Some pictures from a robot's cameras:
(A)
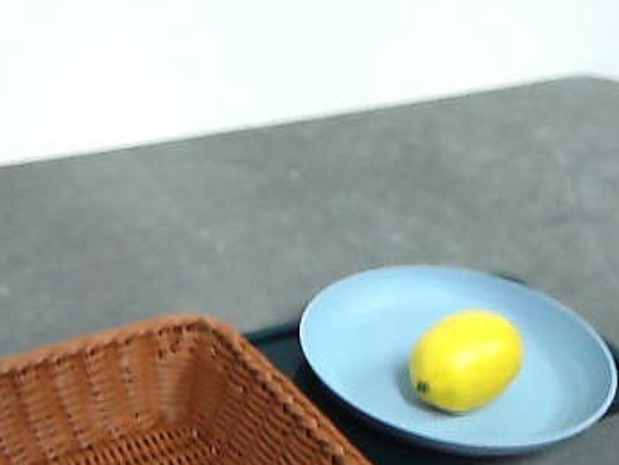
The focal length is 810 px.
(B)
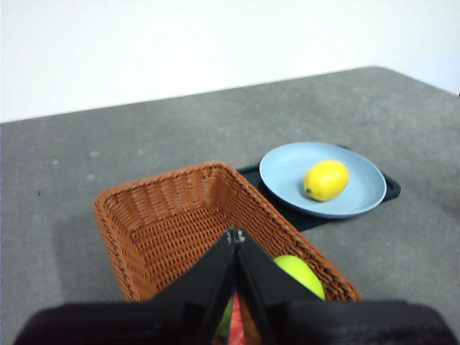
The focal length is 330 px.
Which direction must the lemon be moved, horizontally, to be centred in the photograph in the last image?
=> left
